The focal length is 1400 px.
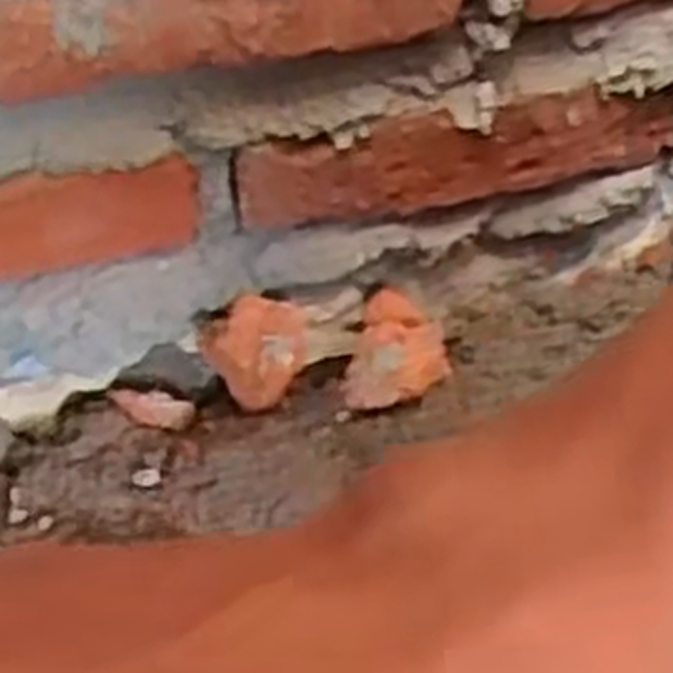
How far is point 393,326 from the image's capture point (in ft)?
1.947

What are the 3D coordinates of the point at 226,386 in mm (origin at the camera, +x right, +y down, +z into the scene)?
(-45, 21, 572)

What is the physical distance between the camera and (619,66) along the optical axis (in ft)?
1.814

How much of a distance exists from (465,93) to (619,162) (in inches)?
3.52

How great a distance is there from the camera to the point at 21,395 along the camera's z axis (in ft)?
1.861

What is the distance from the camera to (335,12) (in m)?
0.489

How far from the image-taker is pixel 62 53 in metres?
0.463

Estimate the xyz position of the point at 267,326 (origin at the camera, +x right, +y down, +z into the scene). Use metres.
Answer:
(-0.028, -0.004, 0.563)

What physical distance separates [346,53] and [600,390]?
33.3 centimetres

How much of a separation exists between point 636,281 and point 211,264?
0.630ft

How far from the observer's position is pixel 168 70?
0.489 metres

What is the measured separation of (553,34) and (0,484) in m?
0.276

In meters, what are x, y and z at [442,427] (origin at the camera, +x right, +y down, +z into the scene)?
(0.043, 0.037, 0.573)

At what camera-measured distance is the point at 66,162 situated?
501 millimetres

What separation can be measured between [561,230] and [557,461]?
1.420 feet

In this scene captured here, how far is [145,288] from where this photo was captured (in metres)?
0.548

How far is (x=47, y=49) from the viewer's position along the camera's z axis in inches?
18.09
